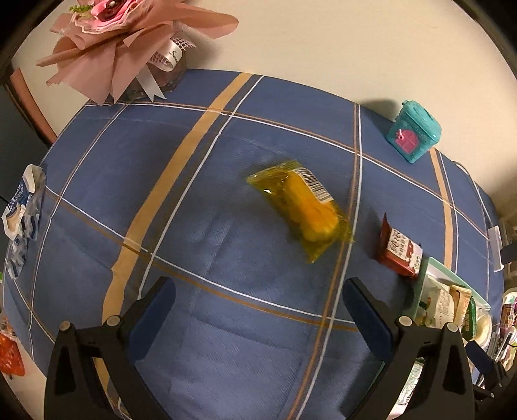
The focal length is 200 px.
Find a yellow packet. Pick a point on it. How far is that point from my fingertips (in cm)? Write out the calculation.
Where the fingertips would meet: pixel (257, 273), depth: about 13.1 cm
Yellow packet: pixel (316, 220), depth: about 17.5 cm
Forward = object depth - fingertip depth = 17.5 - 13.1 = 4.4 cm
Right of the fingertips: about 5.4 cm
Down from the fingertips: about -3.6 cm
Distance = sqrt(forward^2 + right^2 + down^2) = sqrt(4.4^2 + 5.4^2 + (-3.6)^2) = 7.8 cm
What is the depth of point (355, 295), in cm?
9.1
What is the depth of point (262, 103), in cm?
28.2
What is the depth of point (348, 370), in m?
0.155
